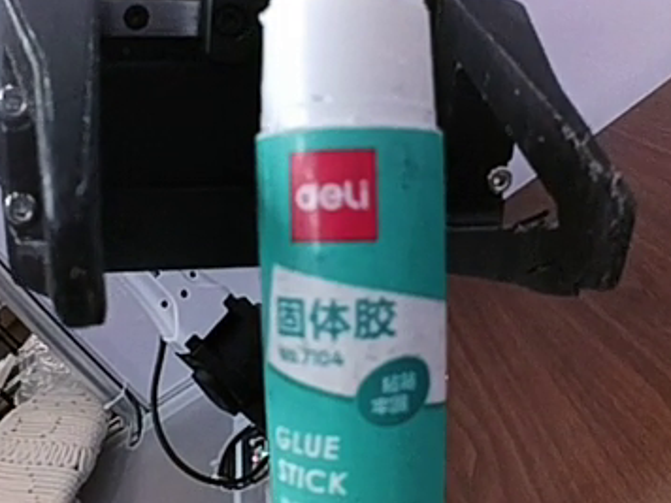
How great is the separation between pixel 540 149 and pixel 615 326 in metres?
0.407

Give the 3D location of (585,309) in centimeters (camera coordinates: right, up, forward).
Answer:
(20.3, -4.9, 49.4)

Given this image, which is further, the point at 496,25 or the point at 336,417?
the point at 496,25

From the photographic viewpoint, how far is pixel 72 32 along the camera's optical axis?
0.293ft

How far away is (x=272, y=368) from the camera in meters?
0.078

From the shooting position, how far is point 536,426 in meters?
0.435

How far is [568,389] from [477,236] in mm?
363

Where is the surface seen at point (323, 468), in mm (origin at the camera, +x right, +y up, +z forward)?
(-2, -26, 73)

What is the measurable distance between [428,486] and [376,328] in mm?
23

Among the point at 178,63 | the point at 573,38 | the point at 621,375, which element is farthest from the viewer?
the point at 573,38

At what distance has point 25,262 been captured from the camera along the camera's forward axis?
0.376 feet

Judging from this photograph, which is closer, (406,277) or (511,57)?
(406,277)

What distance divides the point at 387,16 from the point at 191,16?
0.254ft

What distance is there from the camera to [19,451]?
72.2 centimetres

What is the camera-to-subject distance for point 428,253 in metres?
0.075

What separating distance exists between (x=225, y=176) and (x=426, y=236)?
0.258 ft

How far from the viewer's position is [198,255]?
0.141 m

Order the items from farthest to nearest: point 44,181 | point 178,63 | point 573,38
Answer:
point 573,38 → point 178,63 → point 44,181

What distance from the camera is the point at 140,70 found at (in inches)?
5.20

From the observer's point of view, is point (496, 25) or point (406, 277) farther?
point (496, 25)

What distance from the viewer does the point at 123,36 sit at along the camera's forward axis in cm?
13.0

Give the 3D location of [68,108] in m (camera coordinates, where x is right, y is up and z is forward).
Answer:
(-0.035, 0.018, 0.077)

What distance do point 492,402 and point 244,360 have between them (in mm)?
204
